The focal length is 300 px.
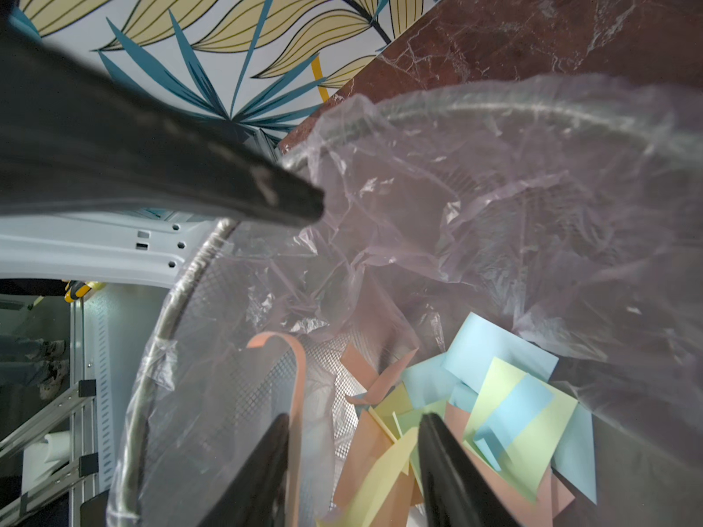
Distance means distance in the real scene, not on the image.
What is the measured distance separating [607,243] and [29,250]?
0.348 meters

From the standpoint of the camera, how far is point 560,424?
18.7 cm

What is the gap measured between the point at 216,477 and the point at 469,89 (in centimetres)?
19.6

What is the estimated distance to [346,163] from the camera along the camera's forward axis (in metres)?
0.127

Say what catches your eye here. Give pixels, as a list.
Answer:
- pink sticky note (299, 380)
- mesh bin (165, 321)

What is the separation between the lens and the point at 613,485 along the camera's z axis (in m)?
0.161

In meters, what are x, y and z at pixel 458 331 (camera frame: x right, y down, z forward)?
(0.098, 0.058, 0.269)

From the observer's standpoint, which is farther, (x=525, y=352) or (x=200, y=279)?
(x=525, y=352)

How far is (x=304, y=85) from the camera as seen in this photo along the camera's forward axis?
54.0 centimetres

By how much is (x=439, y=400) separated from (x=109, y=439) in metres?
0.612

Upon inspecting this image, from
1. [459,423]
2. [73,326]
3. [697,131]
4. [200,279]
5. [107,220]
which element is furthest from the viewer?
[73,326]

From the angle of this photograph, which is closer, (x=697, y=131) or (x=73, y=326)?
(x=697, y=131)

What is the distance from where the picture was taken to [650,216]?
0.274ft

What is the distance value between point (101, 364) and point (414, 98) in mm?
756

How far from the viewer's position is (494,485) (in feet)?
0.633

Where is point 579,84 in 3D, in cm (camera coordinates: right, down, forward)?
(6.6, -4.8, 8.4)

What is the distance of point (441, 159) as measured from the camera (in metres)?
0.118

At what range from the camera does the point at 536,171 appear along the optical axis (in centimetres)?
10.6
